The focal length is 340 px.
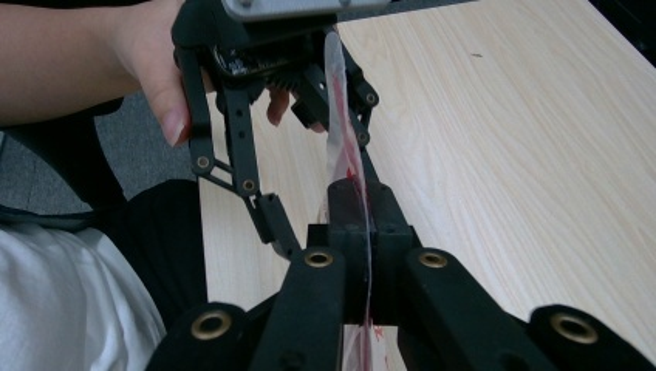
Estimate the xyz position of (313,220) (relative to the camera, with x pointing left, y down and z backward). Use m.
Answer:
(0.014, 0.035, -0.341)

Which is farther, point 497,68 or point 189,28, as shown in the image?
point 497,68

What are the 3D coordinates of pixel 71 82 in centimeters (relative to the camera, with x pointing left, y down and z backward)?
(18.3, -7.4, -23.9)

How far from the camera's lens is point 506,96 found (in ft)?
1.370

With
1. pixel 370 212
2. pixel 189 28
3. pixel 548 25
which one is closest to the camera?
pixel 370 212

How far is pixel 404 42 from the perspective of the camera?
1.520 feet

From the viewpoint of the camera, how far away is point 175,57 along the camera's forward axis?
0.159m

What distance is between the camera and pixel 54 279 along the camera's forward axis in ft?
0.929

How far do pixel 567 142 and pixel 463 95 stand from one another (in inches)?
5.08

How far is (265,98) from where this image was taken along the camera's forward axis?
41.7cm

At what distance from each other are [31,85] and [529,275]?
0.443 metres

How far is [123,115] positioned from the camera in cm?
116.6

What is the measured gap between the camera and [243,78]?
0.153 m

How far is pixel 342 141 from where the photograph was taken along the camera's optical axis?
0.374 ft

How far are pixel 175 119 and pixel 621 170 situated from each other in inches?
17.64

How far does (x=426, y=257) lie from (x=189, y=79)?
0.132 metres

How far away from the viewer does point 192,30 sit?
0.145 m

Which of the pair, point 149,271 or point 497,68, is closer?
point 149,271

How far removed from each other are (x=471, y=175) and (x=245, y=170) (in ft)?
0.928

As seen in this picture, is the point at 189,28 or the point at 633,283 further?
the point at 633,283

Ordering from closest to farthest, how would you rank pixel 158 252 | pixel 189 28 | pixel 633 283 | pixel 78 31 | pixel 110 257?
1. pixel 189 28
2. pixel 78 31
3. pixel 633 283
4. pixel 110 257
5. pixel 158 252

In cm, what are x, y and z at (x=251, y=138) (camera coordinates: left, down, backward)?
(3.6, -2.3, -16.1)

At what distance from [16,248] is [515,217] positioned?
455mm
